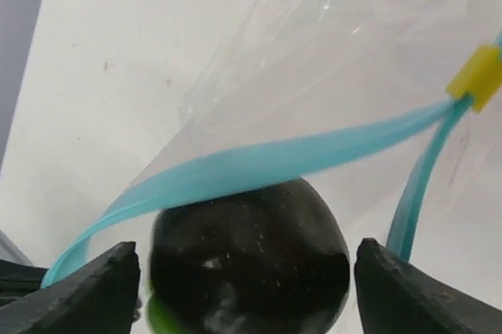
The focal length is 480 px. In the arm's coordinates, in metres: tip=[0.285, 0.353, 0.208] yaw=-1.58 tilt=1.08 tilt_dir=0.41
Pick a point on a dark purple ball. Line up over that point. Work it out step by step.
Dark purple ball: at (251, 269)
Going straight down, the gripper lands at: (246, 252)
Offset right in the picture ≈ 0.010 m
Offset up in the picture ≈ -0.003 m
Picture right, in the arm's axes = (cos(yaw), sin(yaw)) = (cos(-1.58), sin(-1.58)) = (-0.009, -1.000)
Picture up, in the arm's axes = (-sin(yaw), cos(yaw)) = (1.000, -0.009)
Move = offset right · picture right + offset up · picture up = 0.010 · (-0.009, -1.000) + (-0.003) · (1.000, -0.009) = (-0.003, -0.010) m
Goal = tip + move = (0.285, 0.353) + (-0.003, -0.010) = (0.282, 0.343) m
Distance to move = √((-0.003)² + (-0.010)²) = 0.010 m
Lined up before moving (within 0.02 m)? 0.010 < 0.02, so yes
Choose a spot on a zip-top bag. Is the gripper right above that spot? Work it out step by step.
Zip-top bag: at (312, 47)
Going straight down, the gripper lands at: (246, 252)
Offset right in the picture ≈ -0.081 m (as if seen from straight overhead; perspective puts the point's pixel right of the landing spot)
Offset up in the picture ≈ 0.138 m
Picture right, in the arm's axes = (cos(yaw), sin(yaw)) = (cos(-1.58), sin(-1.58)) = (-0.009, -1.000)
Picture up, in the arm's axes = (-sin(yaw), cos(yaw)) = (1.000, -0.009)
Move = offset right · picture right + offset up · picture up = -0.081 · (-0.009, -1.000) + 0.138 · (1.000, -0.009) = (0.139, 0.080) m
Goal = tip + move = (0.285, 0.353) + (0.139, 0.080) = (0.424, 0.433) m
Distance to move = √(0.139² + 0.080²) = 0.160 m
Lined up (within 0.02 m)? 0.160 ≥ 0.02, so no
